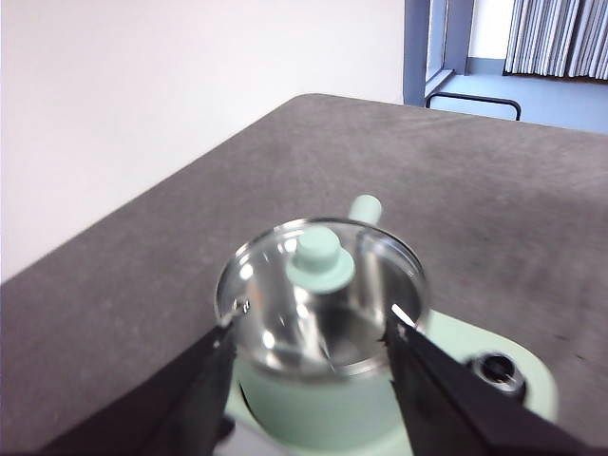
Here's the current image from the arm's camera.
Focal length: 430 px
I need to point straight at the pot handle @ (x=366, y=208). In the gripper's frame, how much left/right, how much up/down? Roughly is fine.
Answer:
Move the gripper 5 centimetres right and 6 centimetres down.
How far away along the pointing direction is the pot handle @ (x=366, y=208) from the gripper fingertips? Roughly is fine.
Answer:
Looks like 31 centimetres.
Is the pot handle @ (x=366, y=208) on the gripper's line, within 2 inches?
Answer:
no
